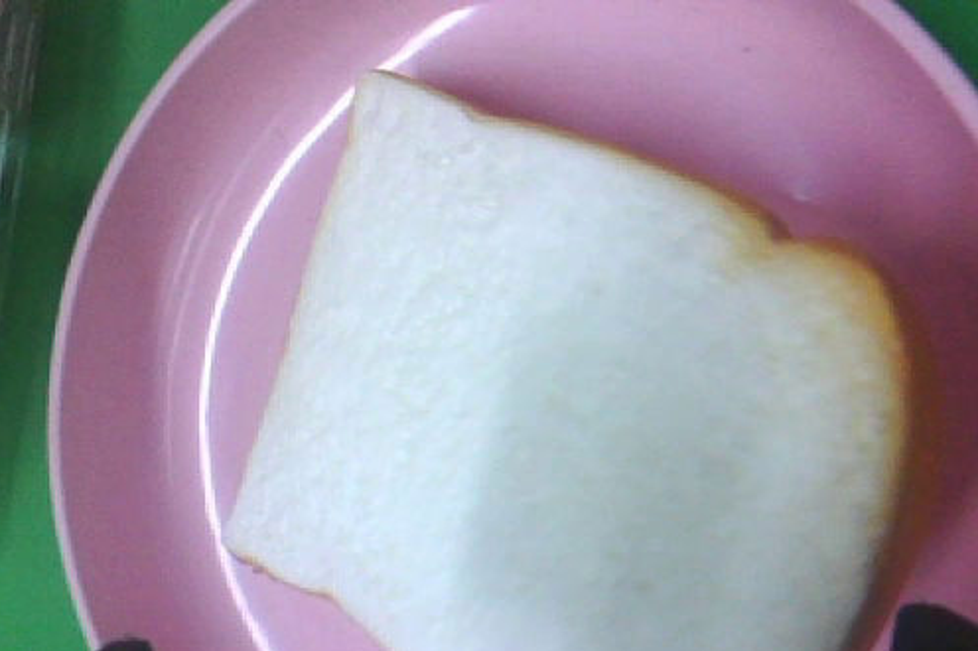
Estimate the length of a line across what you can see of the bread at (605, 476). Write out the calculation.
Actual size ≈ 12.1 cm
Edge pixels: (280, 368), (875, 567)
Size in the image = √((875 - 280)² + (567 - 368)²) = 627 px
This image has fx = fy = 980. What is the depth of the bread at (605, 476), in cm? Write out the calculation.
Depth = focal length × actual size / size in the image = 980 × 12.1 / 627 = 18.9 cm
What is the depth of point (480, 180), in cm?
18.7
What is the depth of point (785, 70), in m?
0.173
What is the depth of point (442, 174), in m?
0.189
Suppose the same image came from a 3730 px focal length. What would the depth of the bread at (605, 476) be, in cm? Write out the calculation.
Depth = focal length × actual size / size in the image = 3730 × 12.1 / 627 = 72.0 cm
